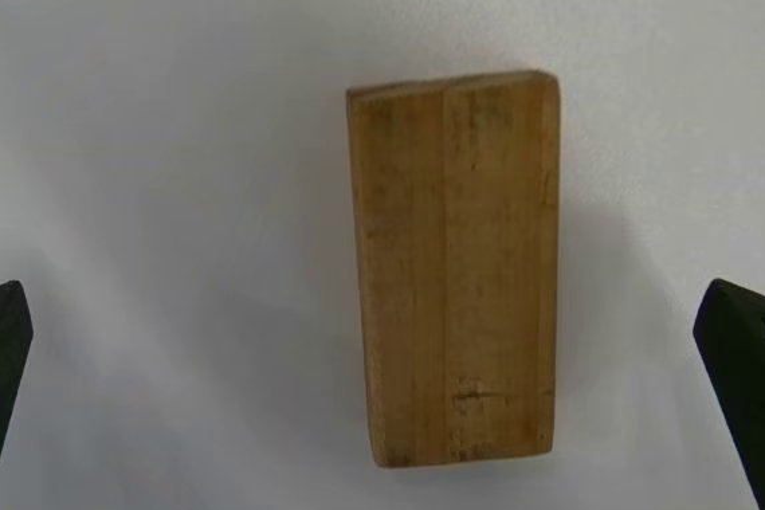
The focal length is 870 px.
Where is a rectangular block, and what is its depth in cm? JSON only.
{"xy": [454, 140], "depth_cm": 13.2}
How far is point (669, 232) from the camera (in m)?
0.169
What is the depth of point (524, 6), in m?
0.153
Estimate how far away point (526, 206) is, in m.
0.135
